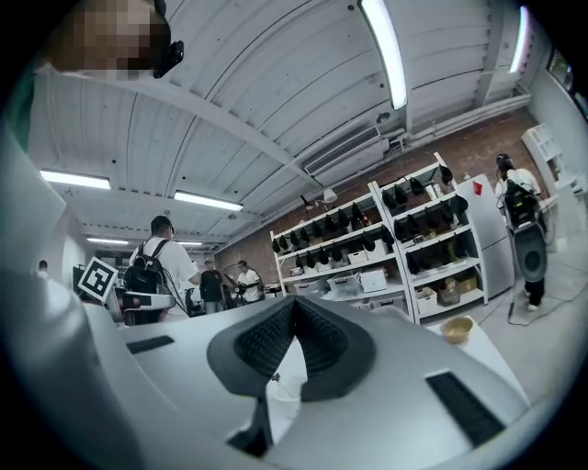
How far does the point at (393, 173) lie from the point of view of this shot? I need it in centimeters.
221.0
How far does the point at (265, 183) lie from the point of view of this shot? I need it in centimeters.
271.9
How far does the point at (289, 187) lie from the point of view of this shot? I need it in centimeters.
326.5
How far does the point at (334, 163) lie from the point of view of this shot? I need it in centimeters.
230.5
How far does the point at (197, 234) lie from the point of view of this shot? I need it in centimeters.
445.0
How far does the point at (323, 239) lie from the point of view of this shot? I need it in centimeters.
239.3
